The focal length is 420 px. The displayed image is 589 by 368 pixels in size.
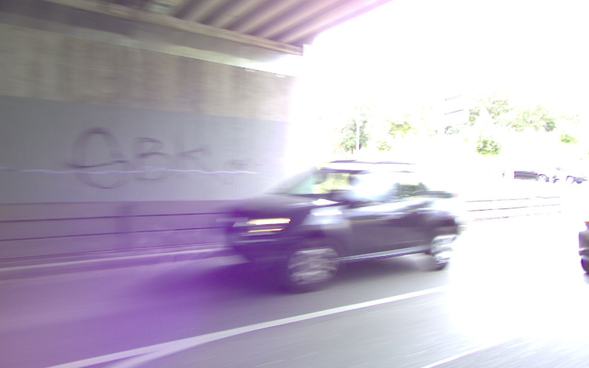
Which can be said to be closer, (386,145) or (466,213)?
(466,213)

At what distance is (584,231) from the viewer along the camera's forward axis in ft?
20.8

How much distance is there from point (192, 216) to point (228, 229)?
747 millimetres

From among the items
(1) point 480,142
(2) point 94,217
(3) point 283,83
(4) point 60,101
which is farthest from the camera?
(1) point 480,142

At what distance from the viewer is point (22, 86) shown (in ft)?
24.6

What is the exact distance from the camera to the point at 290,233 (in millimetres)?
5647

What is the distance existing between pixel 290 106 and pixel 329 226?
6493 millimetres

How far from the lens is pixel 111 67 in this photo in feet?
27.8

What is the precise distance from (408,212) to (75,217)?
4945 mm

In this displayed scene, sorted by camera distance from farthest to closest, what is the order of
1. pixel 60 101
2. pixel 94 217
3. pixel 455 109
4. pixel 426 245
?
pixel 455 109, pixel 60 101, pixel 426 245, pixel 94 217

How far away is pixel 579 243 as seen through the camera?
21.0 feet

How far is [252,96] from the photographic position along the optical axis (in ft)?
34.7

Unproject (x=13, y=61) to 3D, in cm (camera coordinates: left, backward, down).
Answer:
(531, -742, -222)

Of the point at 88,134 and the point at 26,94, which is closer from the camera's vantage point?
the point at 26,94

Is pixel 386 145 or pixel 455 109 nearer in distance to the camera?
pixel 455 109

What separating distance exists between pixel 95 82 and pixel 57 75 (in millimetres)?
721

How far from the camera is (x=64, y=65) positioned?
7.95 metres

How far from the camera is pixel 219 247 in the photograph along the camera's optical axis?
713 cm

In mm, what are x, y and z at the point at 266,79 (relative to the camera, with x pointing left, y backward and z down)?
(737, -10847, -2623)

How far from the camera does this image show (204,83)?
9736 mm

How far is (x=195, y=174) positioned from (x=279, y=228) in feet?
15.4

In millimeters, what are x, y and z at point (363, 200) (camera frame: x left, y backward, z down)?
(-945, -5867, 221)

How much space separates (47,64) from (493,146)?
56.3 metres
